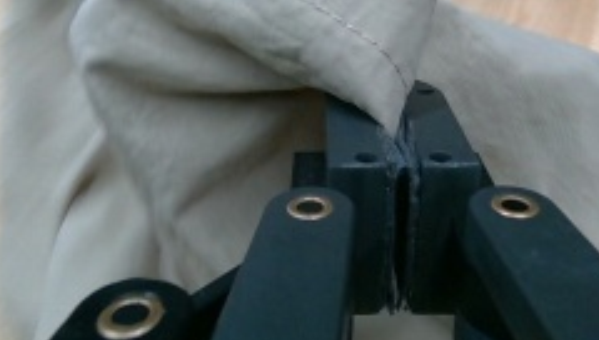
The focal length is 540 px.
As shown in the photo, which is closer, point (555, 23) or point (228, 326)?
point (228, 326)

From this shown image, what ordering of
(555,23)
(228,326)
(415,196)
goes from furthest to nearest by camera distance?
(555,23) → (415,196) → (228,326)

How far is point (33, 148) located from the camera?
30.5cm

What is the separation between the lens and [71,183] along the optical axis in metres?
0.270

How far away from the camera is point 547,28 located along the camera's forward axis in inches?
10.56

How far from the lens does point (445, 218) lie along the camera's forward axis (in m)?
0.086

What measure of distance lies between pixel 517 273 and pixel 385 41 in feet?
0.197

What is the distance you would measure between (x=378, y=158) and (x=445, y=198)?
12 millimetres

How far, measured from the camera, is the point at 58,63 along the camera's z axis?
0.346m

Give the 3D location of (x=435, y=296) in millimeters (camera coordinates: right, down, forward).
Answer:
(23, 21, 91)

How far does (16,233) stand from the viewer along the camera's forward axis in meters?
0.273

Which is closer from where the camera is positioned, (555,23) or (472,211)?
(472,211)

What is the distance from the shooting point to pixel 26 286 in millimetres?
253

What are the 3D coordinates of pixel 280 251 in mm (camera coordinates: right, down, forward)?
(-2, 10, 69)

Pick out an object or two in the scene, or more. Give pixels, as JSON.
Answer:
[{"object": "garment", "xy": [240, 1]}]

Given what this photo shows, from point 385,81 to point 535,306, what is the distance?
57mm

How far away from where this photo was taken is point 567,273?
6.1 cm

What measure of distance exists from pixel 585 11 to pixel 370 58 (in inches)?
8.76
